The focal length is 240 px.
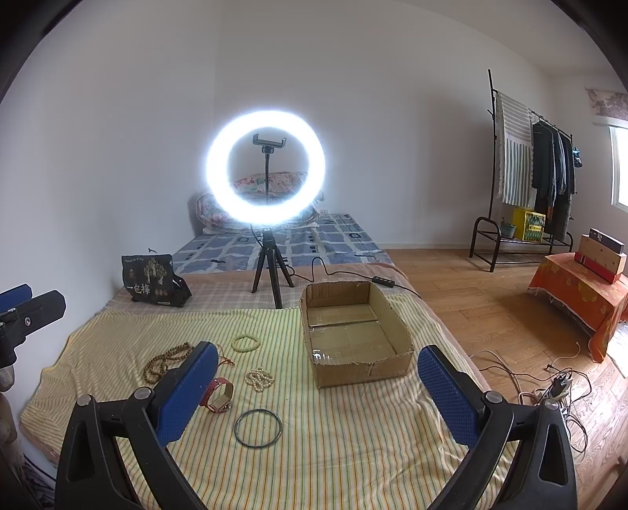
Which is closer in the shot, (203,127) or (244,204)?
(244,204)

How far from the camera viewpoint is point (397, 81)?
54.27 inches

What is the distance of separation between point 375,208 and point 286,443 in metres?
1.835

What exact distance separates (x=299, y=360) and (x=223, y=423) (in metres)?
0.182

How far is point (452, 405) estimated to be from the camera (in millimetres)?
68

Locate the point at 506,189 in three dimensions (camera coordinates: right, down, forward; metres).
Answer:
(1.516, -0.667, 1.390)

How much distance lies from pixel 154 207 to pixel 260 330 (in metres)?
0.823

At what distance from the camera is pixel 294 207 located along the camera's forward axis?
54.5 cm

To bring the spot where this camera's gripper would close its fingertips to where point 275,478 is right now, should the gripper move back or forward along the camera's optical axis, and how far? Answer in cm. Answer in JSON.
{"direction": "forward", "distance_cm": 8.9}

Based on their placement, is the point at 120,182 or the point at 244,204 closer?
the point at 244,204

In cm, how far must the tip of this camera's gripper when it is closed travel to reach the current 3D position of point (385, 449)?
25.1

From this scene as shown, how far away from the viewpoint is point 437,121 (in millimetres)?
1514

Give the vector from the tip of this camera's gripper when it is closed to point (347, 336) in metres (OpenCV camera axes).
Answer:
(0.063, 0.091, 0.347)

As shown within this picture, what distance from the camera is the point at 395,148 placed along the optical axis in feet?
5.390

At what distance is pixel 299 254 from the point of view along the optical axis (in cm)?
100.1

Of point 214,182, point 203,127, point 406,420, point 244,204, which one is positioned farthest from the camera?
point 203,127

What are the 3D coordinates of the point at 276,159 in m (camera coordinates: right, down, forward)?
(-0.292, -0.843, 1.644)

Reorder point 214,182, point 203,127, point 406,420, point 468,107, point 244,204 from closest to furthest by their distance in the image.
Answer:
point 406,420 < point 214,182 < point 244,204 < point 203,127 < point 468,107

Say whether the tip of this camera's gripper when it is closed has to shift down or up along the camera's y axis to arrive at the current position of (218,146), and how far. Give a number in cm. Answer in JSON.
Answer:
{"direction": "up", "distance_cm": 30.2}

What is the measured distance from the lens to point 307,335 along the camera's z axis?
1.359ft

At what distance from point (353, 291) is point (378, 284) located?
6.10 inches

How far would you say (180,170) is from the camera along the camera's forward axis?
42.92 inches

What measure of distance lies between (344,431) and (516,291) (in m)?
1.633

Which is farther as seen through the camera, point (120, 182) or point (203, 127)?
point (203, 127)

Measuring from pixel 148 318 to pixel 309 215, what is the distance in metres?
1.042

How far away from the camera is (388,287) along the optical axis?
26.79 inches

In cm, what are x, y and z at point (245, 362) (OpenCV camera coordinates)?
(-13.1, 16.7, 41.6)
